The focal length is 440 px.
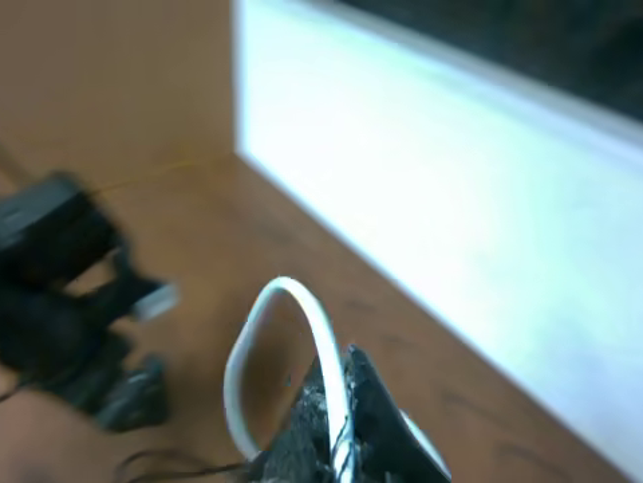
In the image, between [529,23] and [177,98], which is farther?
[177,98]

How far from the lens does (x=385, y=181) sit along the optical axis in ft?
2.35

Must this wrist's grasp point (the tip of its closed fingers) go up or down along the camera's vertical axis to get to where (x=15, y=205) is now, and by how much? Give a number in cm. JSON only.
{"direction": "up", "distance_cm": 5.8}

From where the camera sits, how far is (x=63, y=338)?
1.054 feet

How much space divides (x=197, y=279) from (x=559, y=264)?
1.790 ft

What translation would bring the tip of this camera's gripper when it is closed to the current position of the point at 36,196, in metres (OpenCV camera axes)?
(-0.195, -0.065, 0.203)

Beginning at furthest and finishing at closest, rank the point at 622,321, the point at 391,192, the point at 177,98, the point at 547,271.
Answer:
the point at 177,98, the point at 391,192, the point at 547,271, the point at 622,321

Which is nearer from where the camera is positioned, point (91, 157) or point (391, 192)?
point (391, 192)

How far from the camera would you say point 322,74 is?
29.53 inches

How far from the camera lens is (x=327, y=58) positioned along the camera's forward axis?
72.8 cm

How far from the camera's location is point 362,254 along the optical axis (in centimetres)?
82.4

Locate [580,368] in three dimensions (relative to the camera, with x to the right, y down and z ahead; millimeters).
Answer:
(335, 163, 551)

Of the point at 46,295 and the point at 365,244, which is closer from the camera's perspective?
the point at 46,295

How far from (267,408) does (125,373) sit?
26.2 centimetres

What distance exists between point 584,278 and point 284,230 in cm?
52.6

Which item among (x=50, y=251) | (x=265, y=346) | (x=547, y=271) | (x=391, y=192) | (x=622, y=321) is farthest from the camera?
(x=391, y=192)

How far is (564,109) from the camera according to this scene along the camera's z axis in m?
0.48

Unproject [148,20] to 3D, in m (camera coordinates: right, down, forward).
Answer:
(-0.316, -0.403, 0.793)

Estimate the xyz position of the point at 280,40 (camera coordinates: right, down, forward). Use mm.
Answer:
(-76, -374, 809)

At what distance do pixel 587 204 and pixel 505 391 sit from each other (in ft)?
0.98

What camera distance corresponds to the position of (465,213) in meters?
0.61

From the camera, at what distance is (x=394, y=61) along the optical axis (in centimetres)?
62.1

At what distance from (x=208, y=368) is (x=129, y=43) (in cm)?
59.9

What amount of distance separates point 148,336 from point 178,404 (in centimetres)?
12.5

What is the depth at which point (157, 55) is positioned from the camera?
0.83m

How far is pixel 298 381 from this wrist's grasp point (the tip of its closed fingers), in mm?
539

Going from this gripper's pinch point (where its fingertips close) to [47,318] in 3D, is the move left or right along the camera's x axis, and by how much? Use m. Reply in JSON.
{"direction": "left", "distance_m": 0.196}
